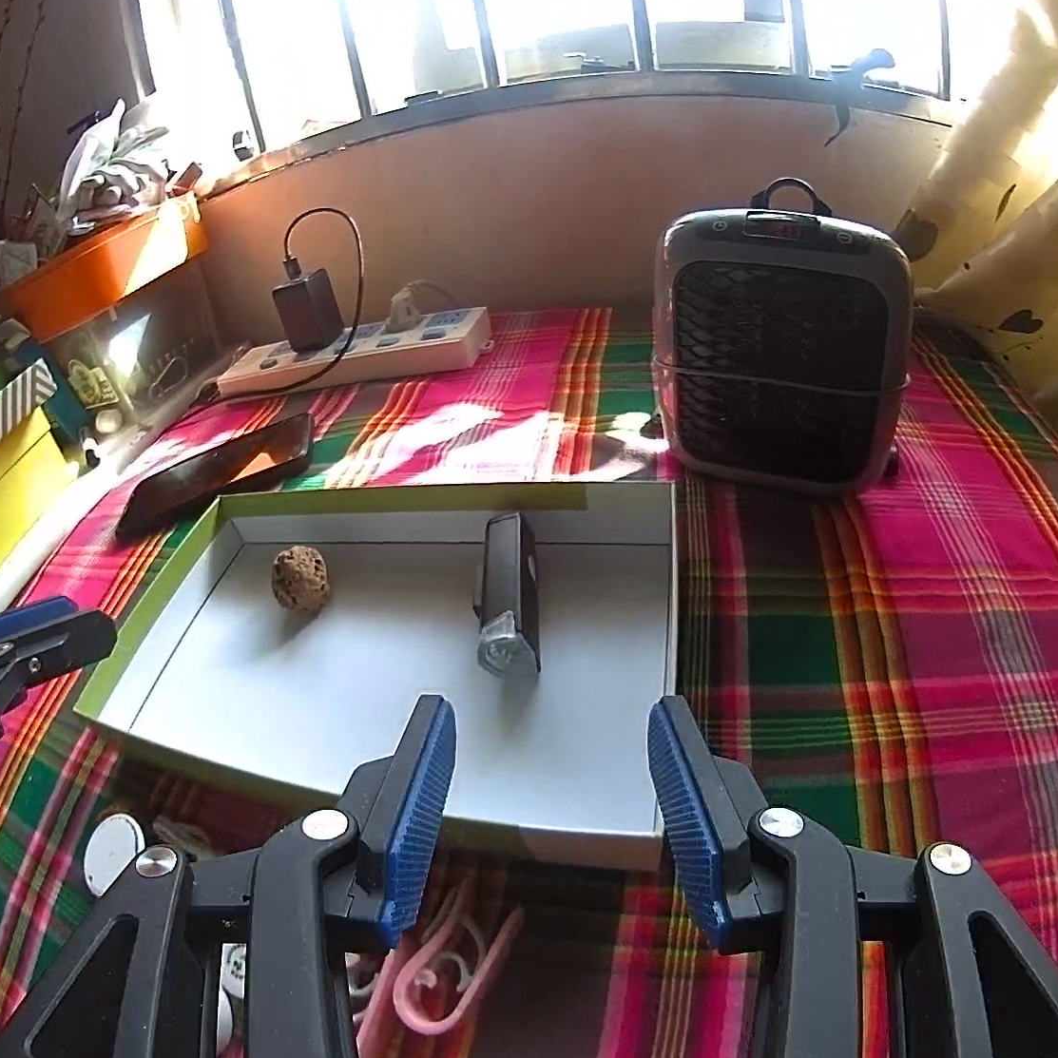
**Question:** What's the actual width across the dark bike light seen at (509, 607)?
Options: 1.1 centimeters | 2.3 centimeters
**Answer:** 2.3 centimeters

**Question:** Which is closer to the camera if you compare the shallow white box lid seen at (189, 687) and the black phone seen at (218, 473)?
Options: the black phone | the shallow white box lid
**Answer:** the shallow white box lid

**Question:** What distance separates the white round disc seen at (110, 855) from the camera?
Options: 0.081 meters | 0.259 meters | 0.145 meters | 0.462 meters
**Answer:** 0.145 meters

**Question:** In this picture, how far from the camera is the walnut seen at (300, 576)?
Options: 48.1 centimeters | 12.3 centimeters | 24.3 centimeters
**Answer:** 24.3 centimeters

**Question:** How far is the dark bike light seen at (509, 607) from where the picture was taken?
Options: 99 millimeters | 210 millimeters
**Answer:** 210 millimeters

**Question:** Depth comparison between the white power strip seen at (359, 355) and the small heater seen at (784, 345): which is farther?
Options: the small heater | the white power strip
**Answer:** the white power strip

